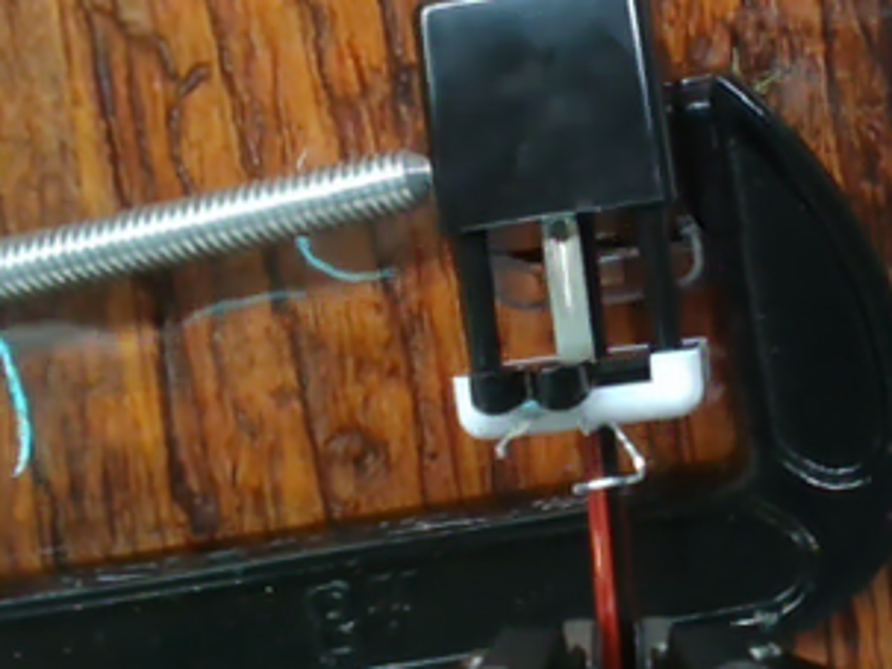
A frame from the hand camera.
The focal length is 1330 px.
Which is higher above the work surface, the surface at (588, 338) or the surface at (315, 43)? surface at (588, 338)
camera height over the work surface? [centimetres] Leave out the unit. 32.1
